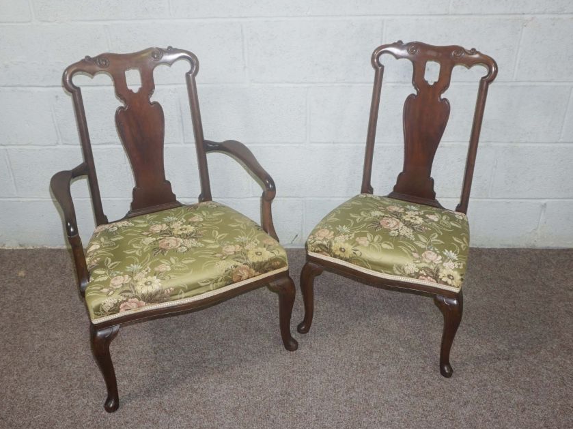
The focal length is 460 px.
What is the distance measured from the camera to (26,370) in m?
1.64

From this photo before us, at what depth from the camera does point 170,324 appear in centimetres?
186

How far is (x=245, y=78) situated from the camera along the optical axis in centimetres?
195

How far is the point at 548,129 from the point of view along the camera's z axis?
203 cm

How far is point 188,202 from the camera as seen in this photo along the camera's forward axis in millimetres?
2248

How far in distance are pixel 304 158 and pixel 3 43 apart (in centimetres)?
134

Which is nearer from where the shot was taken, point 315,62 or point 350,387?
point 350,387

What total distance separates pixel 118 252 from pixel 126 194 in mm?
788

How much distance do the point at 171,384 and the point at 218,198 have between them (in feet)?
3.03

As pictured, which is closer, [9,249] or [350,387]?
[350,387]

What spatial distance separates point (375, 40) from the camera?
1866 mm

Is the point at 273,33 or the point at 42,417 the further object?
the point at 273,33

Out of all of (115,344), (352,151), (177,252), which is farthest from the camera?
(352,151)

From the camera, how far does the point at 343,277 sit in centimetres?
211

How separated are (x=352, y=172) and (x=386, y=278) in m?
0.77

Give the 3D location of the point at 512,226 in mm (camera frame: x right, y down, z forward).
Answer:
(1117, 61, 2259)

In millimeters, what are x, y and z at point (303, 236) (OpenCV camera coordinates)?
(86, 110, 2321)

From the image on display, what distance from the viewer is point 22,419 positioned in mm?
1466

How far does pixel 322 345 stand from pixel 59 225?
1.47 m

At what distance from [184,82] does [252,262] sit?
3.06ft

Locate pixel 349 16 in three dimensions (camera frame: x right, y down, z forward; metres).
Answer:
(0.25, -0.79, 1.83)

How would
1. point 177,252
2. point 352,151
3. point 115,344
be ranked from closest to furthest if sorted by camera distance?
point 177,252
point 115,344
point 352,151

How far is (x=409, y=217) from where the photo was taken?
1645 mm
